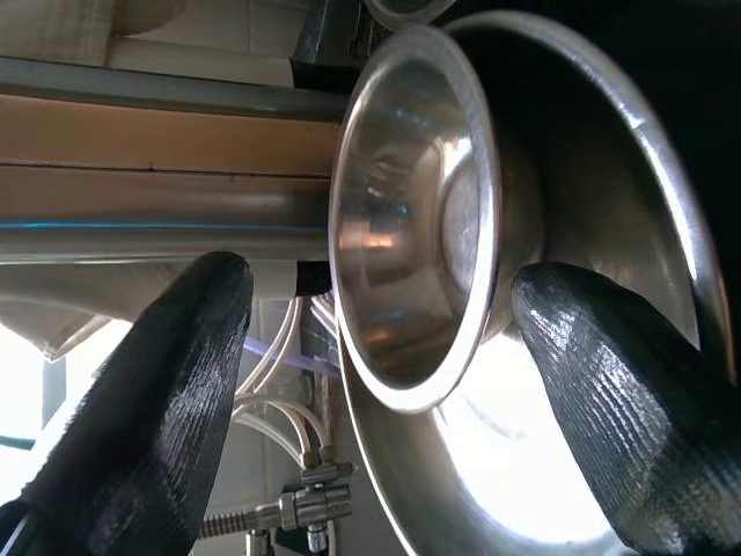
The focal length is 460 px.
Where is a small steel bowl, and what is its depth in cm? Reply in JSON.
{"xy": [417, 209], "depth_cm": 16.7}
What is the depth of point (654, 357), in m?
0.063
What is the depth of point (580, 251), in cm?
12.4
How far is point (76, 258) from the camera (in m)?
0.255
